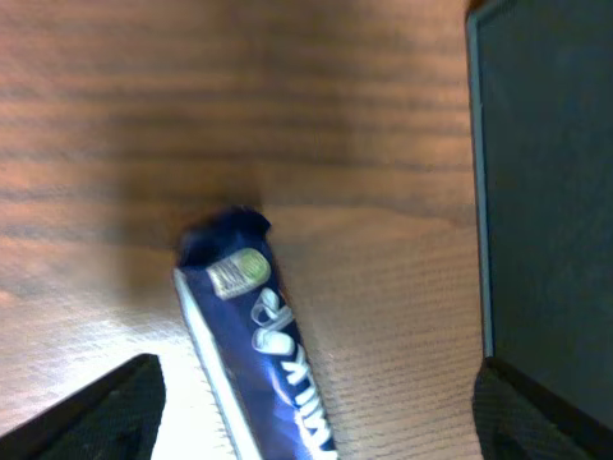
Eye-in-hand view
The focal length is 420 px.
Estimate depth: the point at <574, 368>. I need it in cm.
The depth is 13 cm.
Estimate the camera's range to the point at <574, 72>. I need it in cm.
Its depth is about 12 cm.
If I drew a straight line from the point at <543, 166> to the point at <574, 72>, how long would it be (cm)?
Around 3 cm.
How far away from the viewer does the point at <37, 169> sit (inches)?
The depth is 5 in.
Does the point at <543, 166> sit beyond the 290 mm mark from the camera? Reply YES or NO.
NO
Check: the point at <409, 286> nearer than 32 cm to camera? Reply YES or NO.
YES
